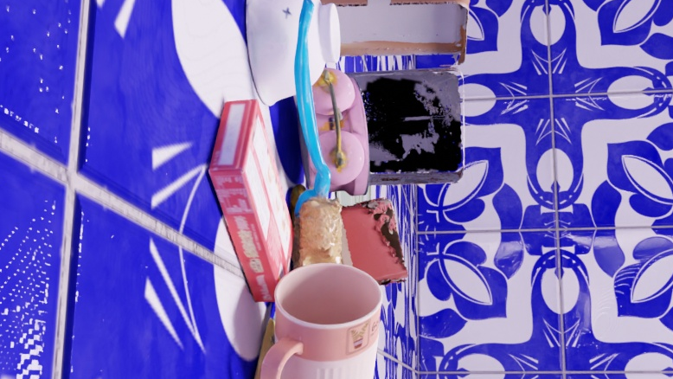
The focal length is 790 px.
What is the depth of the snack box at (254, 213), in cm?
60.5
